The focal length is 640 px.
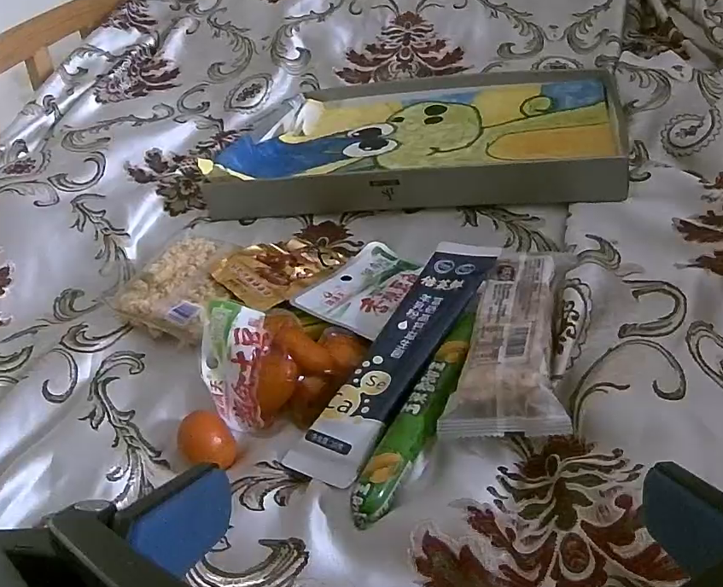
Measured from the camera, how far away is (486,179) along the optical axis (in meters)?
0.456

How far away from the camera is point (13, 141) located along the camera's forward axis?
63.2cm

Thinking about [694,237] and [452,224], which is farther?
[452,224]

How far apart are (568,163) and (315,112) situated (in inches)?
14.00

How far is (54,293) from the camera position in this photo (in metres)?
0.468

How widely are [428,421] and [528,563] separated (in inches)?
3.34

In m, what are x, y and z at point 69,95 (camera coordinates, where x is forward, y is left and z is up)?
(0.728, 0.377, 0.250)

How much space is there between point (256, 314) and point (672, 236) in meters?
0.271

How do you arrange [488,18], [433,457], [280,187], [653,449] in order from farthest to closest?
[488,18] > [280,187] > [433,457] > [653,449]

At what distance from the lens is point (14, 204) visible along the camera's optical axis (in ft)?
1.634

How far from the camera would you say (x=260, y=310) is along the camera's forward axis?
0.389 meters

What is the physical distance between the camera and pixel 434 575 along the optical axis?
0.239 meters

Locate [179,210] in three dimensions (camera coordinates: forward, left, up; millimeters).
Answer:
(562, 166, 75)

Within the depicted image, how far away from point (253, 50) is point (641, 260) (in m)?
0.617

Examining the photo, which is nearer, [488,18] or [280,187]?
[280,187]

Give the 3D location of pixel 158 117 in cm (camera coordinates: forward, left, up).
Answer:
(72.2, 24.7, 21.0)

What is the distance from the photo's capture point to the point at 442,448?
29.5cm

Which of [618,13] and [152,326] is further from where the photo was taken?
[618,13]

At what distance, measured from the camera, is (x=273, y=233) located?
509 millimetres

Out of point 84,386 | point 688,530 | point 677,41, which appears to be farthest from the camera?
point 677,41

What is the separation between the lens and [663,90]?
0.540 m

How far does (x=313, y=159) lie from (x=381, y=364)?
1.108 ft

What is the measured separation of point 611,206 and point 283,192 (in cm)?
25.5
